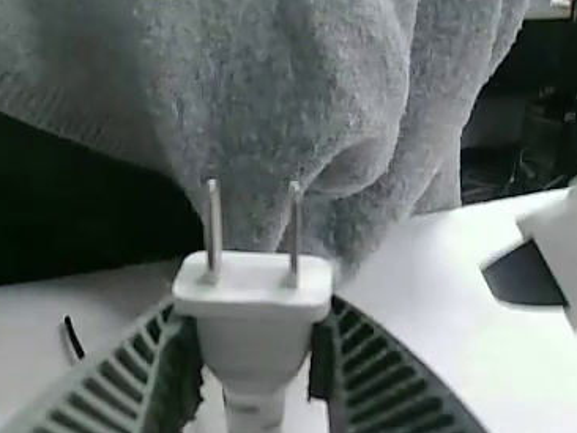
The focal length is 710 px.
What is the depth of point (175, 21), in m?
0.38
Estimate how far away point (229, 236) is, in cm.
39.0
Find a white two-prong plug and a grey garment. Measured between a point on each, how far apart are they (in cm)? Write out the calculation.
White two-prong plug: at (254, 304), depth ≈ 11.8 cm
Grey garment: at (257, 41), depth ≈ 37.4 cm
Offset in the image plane ≈ 8.9 cm
Depth offset = 37.4 − 11.8 = 25.6 cm
Total distance = √(offset in the image plane² + depth offset²) = √(8.9² + 25.6²) = 27.1 cm
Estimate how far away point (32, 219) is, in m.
0.45
